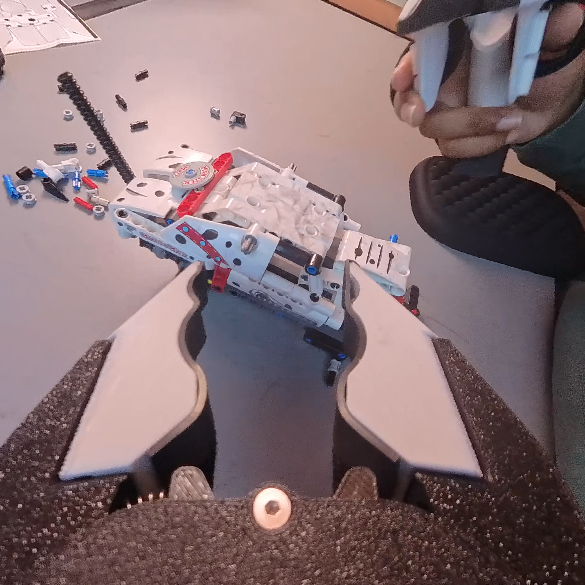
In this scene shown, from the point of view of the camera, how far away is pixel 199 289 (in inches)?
4.68

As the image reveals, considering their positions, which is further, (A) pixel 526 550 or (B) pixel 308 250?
(B) pixel 308 250

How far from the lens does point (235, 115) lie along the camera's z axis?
0.338 meters

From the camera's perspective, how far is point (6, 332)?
0.184m

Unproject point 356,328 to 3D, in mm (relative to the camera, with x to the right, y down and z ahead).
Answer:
(20, 11, 104)

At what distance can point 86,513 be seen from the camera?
5.3 centimetres

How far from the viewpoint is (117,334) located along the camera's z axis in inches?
3.63

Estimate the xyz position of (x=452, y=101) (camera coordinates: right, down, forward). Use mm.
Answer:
(114, -137, 245)

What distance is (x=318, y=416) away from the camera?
0.659 ft

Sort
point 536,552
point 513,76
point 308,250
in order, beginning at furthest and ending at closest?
point 513,76, point 308,250, point 536,552

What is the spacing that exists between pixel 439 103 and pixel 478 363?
194 millimetres

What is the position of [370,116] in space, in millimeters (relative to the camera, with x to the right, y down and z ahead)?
(95, -216, 413)

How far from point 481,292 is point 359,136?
0.219 metres

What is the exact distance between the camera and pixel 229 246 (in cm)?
15.5

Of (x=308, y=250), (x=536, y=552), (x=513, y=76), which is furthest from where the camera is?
(x=513, y=76)

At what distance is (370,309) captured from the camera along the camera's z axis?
0.347 ft

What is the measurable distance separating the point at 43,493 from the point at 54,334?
167 millimetres

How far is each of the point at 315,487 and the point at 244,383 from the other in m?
0.070

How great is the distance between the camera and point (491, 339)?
266mm

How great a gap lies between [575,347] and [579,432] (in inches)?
2.73

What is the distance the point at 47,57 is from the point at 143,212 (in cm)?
31.1
